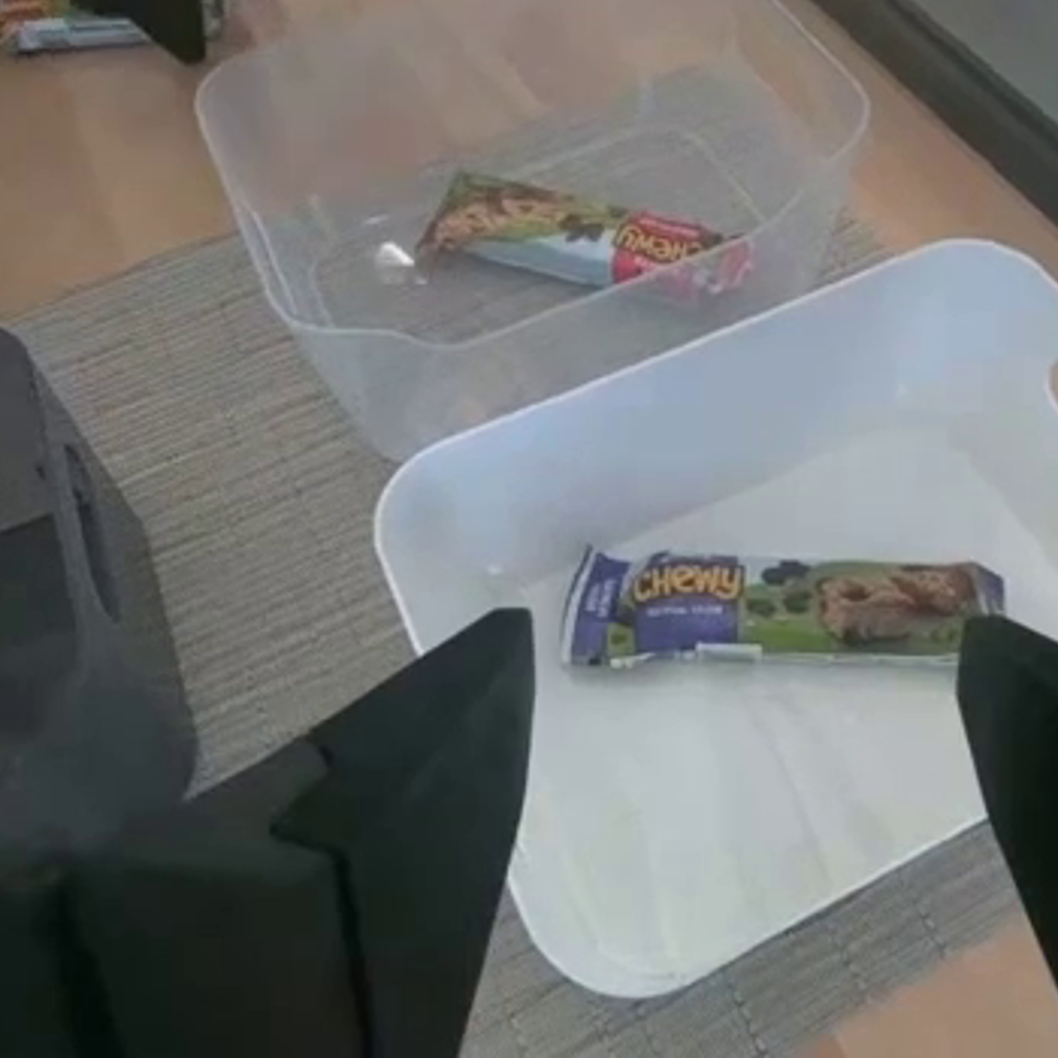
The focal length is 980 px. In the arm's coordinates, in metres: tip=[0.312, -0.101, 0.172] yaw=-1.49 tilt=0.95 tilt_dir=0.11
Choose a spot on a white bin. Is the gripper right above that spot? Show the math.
White bin: pixel (853, 427)
Spot straight below the gripper: (721, 961)
Error right in the image ~ 0.050 m
Error up in the image ~ 0.164 m
Image right, in the arm's axes = (cos(yaw), sin(yaw)) = (cos(-1.49), sin(-1.49)) = (0.081, -0.997)
Image up, in the arm's axes = (-sin(yaw), cos(yaw)) = (0.997, 0.081)
Move = error right * image right + error up * image up = 0.050 * (0.081, -0.997) + 0.164 * (0.997, 0.081) = (0.168, -0.037) m
Goal = tip + move = (0.312, -0.101) + (0.168, -0.037) = (0.480, -0.138) m
Length of the move = sqrt(0.168**2 + (-0.037)**2) = 0.172 m
Lined up (within 0.02 m)? 0.172 >= 0.02, so no
